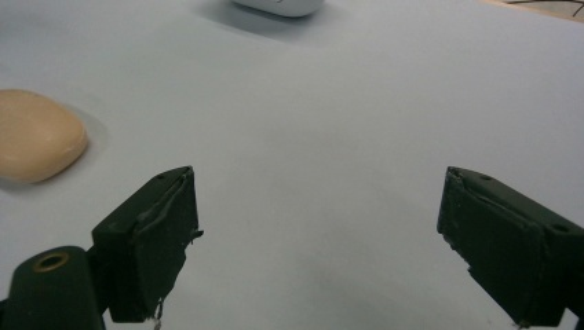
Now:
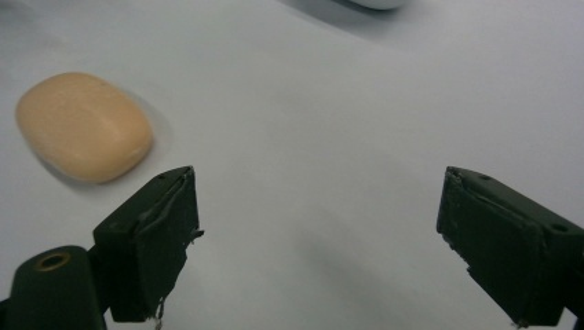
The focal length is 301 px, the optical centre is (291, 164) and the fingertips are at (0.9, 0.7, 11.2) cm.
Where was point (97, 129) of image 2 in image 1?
[28, 132]
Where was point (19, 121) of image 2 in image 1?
out of view
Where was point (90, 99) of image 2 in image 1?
[22, 108]
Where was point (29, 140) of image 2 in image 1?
out of view
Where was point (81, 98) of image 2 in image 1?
[14, 107]
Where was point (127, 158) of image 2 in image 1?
[59, 157]
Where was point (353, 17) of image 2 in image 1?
[273, 25]
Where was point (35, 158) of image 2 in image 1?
out of view
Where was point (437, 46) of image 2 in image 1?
[347, 41]
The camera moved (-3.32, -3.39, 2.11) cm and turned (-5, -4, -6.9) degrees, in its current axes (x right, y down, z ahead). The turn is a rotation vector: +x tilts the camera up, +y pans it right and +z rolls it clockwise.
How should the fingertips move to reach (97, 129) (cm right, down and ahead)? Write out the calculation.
Match in image 1: (28, 132)
Lens distortion: small
With the camera's turn undone = (28, 132) rotated by (5, 4, 6.9) degrees = (66, 79)
Parallax in y = 79 - 129 = -50 px
Pixels from centre = 79 - 164 = -85 px
Depth = (focal length * move down - pixels from centre * move ahead) / parallax = (301 * (-3.39) - (-85) * 2.11) / (-50) = (-1020.39 - (-179.35)) / (-50) = -841.04 / (-50) = 16.8 cm
Right of the camera ≈ -11.0 cm
Down from the camera ≈ -2.0 cm
Offset = (right, down, depth) - fingertips = (-11.0, -2.0, 16.8) - (0.9, 0.7, 11.2) = (-11.9, -2.7, 5.6) cm
Is that point where the fingertips would close? no
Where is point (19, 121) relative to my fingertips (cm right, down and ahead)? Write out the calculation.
Match in image 1: out of view, so can't triangulate
Depth by eye ≈ 17.3 cm
Right of the camera ≈ -15.8 cm
Down from the camera ≈ -2.5 cm
Offset = (right, down, depth) - fingertips = (-15.8, -2.5, 17.3) - (0.9, 0.7, 11.2) = (-16.7, -3.2, 6.1) cm
Is that point where the fingertips would close? no
